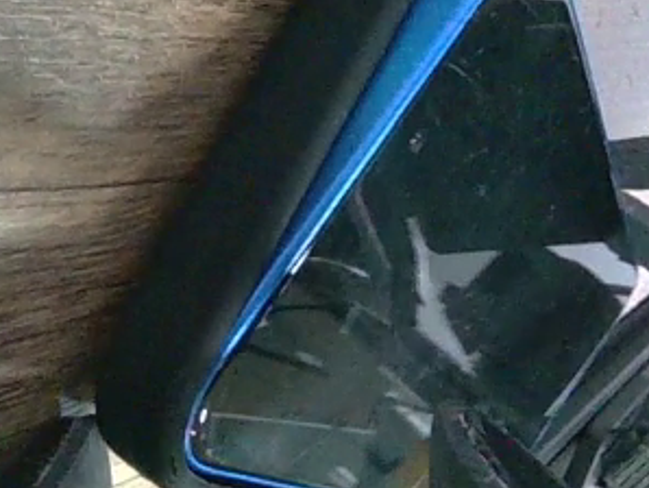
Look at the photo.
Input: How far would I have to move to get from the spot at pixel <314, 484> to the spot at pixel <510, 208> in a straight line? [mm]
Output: About 46 millimetres.
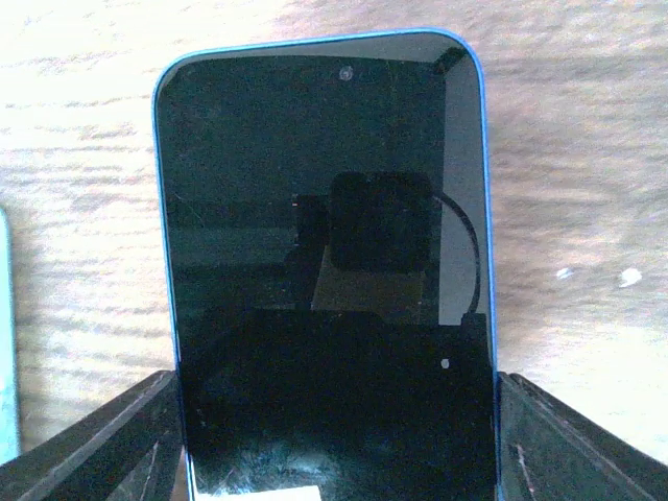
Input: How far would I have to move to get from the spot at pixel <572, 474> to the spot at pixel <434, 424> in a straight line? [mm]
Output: About 28 millimetres.
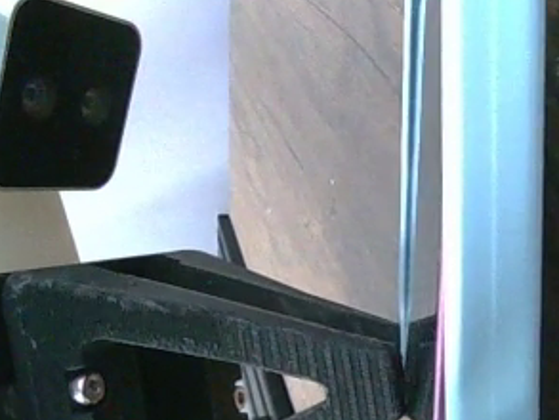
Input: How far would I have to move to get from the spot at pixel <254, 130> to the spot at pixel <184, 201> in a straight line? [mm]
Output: About 188 millimetres.
